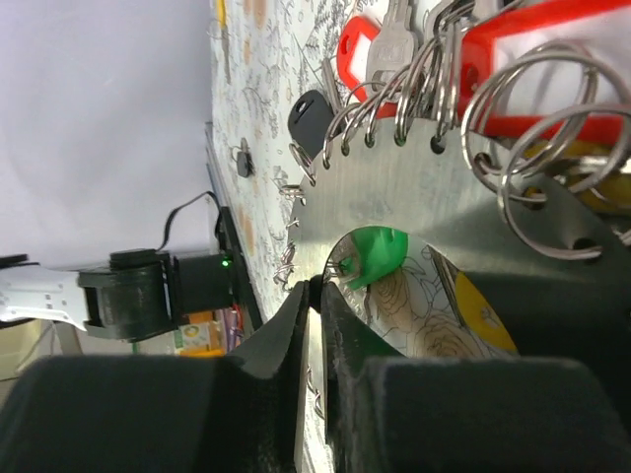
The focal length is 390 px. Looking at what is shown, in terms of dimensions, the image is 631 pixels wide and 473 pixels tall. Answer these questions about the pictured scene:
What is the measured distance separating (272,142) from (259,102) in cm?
4.2

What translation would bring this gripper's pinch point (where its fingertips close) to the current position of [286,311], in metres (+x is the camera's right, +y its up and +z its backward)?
(-0.009, -0.001, 0.040)

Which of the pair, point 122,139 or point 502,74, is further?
point 122,139

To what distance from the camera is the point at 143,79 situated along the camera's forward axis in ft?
1.809

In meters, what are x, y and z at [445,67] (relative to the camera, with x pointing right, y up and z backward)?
(0.026, 0.035, -0.078)

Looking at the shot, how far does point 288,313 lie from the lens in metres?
0.107

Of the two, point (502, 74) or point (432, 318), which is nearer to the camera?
point (502, 74)

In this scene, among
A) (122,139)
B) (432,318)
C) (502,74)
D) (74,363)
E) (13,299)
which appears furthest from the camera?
(122,139)

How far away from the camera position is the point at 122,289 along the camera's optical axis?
361mm

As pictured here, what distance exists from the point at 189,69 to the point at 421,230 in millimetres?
577

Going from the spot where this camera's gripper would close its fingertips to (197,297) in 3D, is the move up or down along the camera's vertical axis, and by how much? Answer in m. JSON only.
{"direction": "down", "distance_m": 0.040}

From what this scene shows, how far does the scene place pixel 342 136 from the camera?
0.345 ft

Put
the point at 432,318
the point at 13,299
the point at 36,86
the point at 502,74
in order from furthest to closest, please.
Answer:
the point at 36,86 → the point at 13,299 → the point at 432,318 → the point at 502,74

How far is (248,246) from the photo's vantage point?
0.385 metres

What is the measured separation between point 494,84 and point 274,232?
224 mm

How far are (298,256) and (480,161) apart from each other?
0.082 m

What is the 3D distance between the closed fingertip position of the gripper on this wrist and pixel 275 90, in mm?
149

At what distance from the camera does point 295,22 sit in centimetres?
19.7

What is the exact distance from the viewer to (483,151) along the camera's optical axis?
7.0 centimetres

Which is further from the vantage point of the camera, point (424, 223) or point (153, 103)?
point (153, 103)

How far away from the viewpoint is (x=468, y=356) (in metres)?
0.102

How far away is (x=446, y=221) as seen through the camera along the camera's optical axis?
8.0 cm

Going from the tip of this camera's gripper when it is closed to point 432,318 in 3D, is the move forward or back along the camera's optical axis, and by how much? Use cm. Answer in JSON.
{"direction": "back", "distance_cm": 3.4}

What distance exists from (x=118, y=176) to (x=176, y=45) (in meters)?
0.235

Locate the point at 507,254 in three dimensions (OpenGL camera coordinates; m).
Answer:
(0.034, -0.002, -0.069)

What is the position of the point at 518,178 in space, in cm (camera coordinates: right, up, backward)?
(3.4, 1.1, -6.6)
